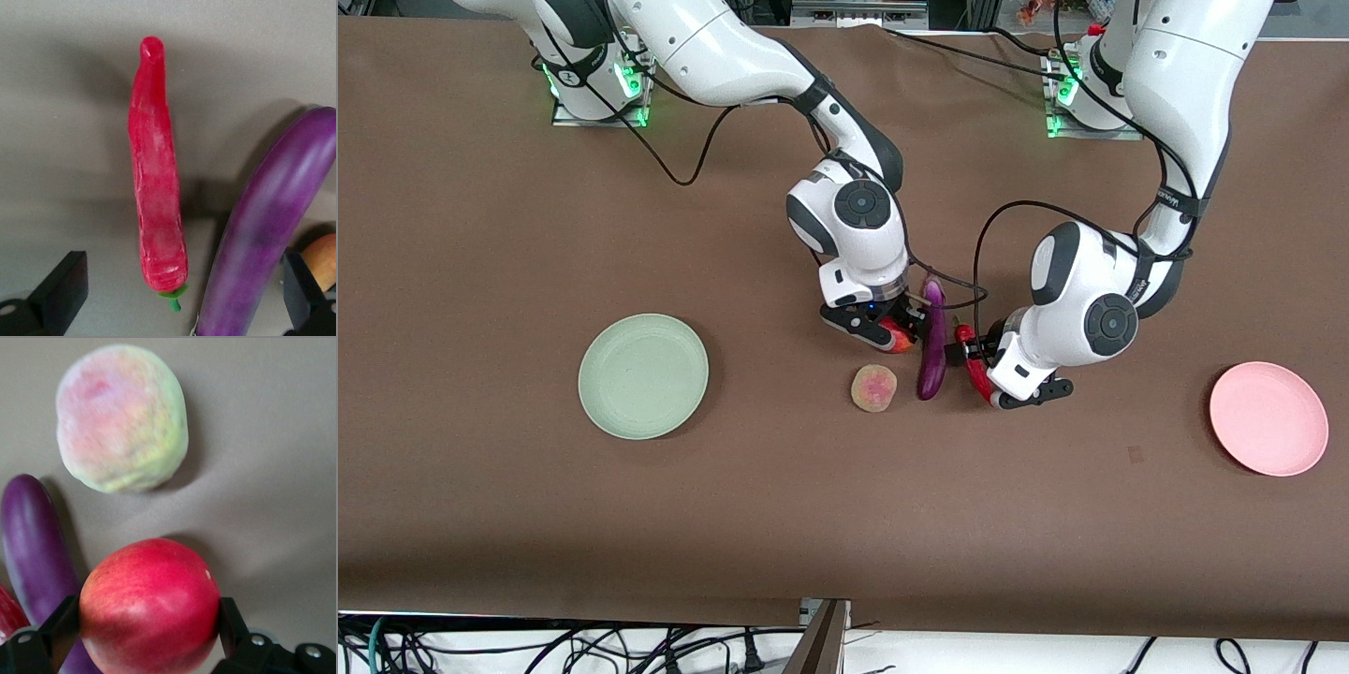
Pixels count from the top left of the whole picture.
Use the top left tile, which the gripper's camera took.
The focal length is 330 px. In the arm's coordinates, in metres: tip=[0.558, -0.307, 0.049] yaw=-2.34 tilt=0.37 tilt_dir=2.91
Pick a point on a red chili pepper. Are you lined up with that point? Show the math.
Red chili pepper: pixel (158, 182)
Spot straight below the gripper: (177, 213)
Offset right in the image ≈ -0.010 m
Offset up in the image ≈ 0.024 m
Image right, in the arm's axes = (cos(yaw), sin(yaw)) = (cos(-2.34), sin(-2.34)) = (-0.696, -0.718)
Image up, in the arm's axes = (-sin(yaw), cos(yaw)) = (0.718, -0.696)
Move = offset right × image right + offset up × image up = -0.010 × (-0.696, -0.718) + 0.024 × (0.718, -0.696) = (0.024, -0.010) m
Target = tip + move = (0.558, -0.307) + (0.024, -0.010) = (0.582, -0.317) m
Distance to move = √(0.024² + (-0.010)²) = 0.026 m
Lined up (within 0.02 m)? 0.026 ≥ 0.02, so no
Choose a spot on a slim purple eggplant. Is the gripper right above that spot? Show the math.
Slim purple eggplant: pixel (273, 225)
Spot straight below the gripper: (177, 213)
Offset right in the image ≈ 0.052 m
Offset up in the image ≈ -0.001 m
Image right, in the arm's axes = (cos(yaw), sin(yaw)) = (cos(-2.34), sin(-2.34)) = (-0.696, -0.718)
Image up, in the arm's axes = (-sin(yaw), cos(yaw)) = (0.718, -0.696)
Move = offset right × image right + offset up × image up = 0.052 × (-0.696, -0.718) + (-0.001) × (0.718, -0.696) = (-0.037, -0.037) m
Target = tip + move = (0.558, -0.307) + (-0.037, -0.037) = (0.521, -0.344) m
Distance to move = √((-0.037)² + (-0.037)²) = 0.052 m
Lined up (within 0.02 m)? 0.052 ≥ 0.02, so no
